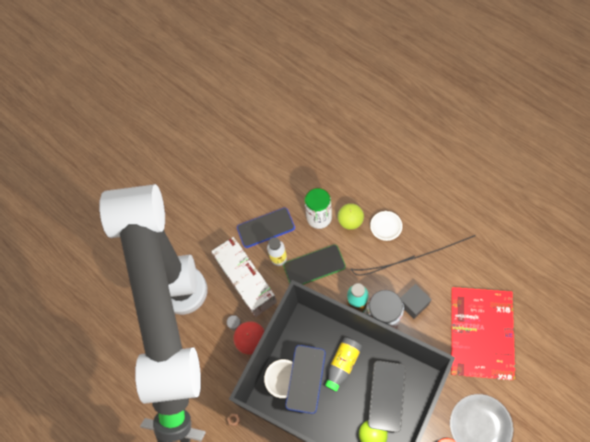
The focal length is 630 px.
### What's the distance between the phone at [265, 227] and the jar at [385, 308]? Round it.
Approximately 0.4 meters.

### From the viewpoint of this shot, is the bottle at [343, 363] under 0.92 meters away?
No.

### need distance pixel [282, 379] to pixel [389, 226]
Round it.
Approximately 0.5 meters.

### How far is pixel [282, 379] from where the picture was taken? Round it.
Approximately 1.5 meters.

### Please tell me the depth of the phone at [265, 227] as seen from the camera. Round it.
Approximately 1.7 meters.

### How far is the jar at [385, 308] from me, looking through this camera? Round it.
Approximately 1.5 meters.

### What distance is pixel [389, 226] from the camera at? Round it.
Approximately 1.7 meters.

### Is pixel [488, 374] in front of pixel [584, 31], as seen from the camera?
Yes.

